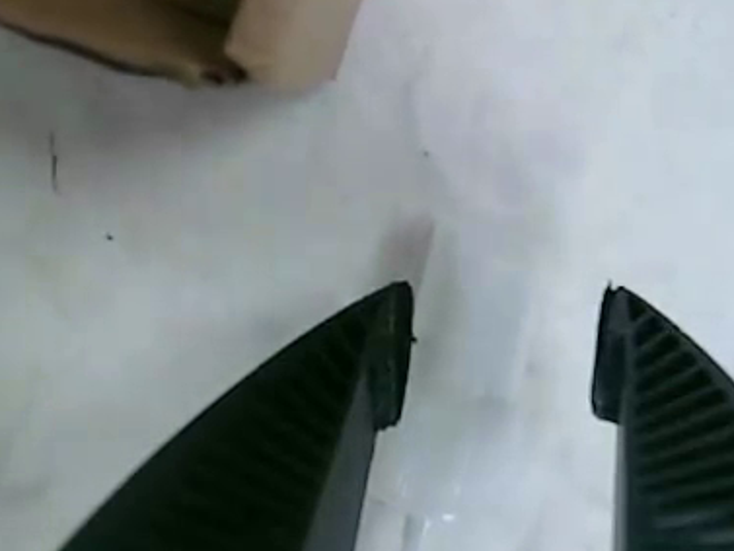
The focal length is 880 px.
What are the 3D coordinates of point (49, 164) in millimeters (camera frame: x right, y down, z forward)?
(-49, -18, 145)

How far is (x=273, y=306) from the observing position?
145 mm

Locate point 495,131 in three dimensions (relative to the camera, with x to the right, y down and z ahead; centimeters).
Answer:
(2.0, -2.3, 13.6)

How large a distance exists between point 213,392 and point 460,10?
7.3 centimetres

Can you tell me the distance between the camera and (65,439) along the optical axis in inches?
6.05

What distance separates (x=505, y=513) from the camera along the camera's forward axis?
0.149 meters

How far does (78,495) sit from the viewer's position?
156mm

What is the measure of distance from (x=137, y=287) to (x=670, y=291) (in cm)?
8.6

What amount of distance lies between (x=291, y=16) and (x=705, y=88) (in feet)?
0.249

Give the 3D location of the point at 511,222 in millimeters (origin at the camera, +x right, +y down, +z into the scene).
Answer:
(23, -8, 139)

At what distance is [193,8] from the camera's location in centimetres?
13.6

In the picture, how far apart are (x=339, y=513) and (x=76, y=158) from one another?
0.240 feet

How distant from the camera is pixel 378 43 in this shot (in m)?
0.136

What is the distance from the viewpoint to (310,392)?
114mm

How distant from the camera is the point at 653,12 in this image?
0.427ft

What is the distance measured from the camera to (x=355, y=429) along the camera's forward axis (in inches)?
4.53

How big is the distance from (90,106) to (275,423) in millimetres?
65

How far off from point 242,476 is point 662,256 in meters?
0.076
